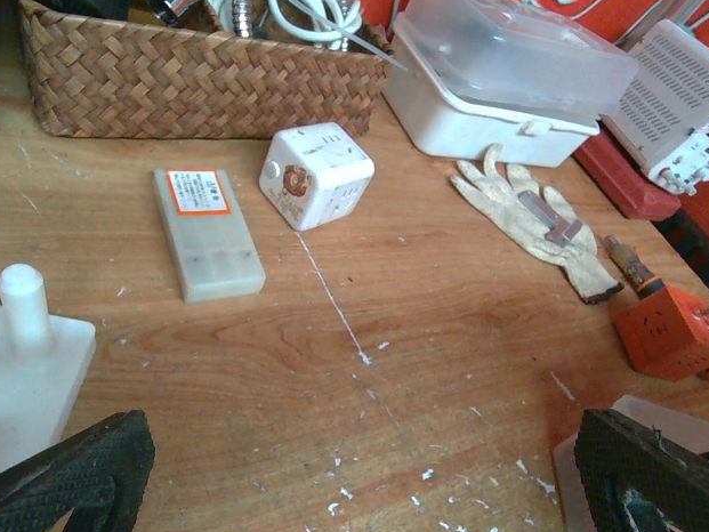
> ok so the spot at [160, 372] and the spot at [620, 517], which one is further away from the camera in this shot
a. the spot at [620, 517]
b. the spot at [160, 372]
b
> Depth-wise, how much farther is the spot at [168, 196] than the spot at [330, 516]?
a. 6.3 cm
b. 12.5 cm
a
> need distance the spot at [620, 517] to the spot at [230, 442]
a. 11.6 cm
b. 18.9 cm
b
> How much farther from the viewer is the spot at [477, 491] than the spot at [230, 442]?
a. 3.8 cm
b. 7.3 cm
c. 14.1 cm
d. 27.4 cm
a
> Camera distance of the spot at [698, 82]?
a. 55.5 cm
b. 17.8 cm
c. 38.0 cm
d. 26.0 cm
a
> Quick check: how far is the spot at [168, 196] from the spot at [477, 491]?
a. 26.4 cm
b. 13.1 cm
a
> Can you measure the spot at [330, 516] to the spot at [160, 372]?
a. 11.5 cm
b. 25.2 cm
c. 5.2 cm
a
